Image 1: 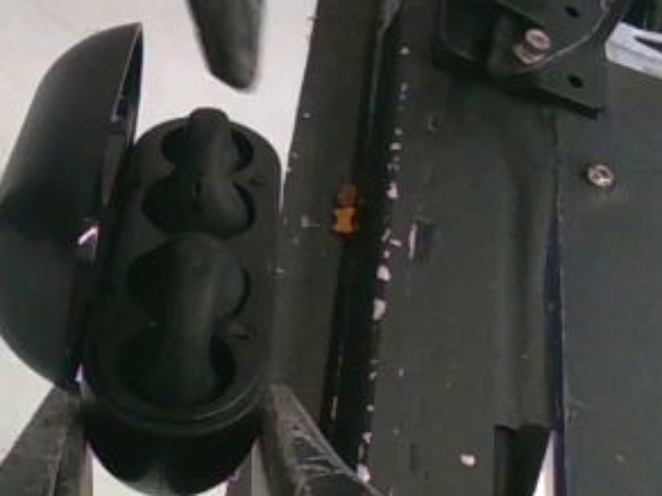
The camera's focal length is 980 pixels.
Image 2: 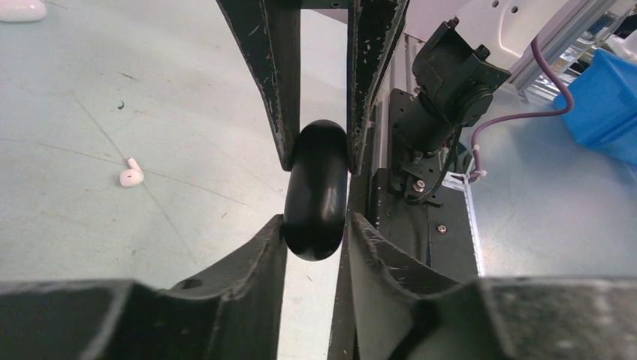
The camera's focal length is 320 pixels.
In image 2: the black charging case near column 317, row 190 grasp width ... 0.9 in.
